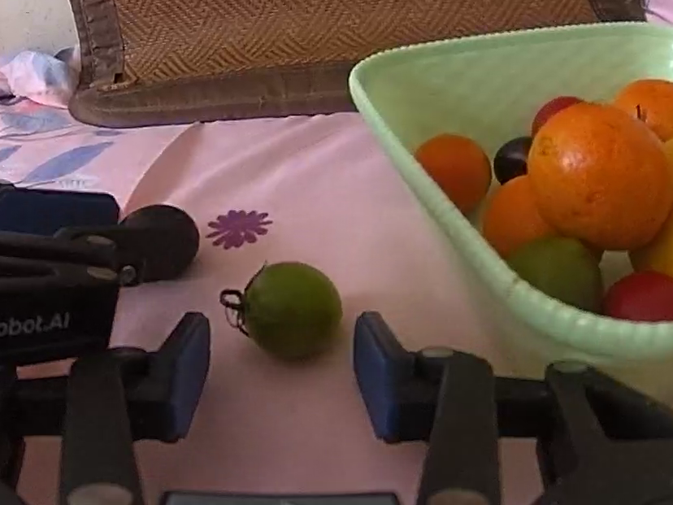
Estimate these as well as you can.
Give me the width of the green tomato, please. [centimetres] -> 2.9
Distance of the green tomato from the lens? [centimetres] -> 16.4
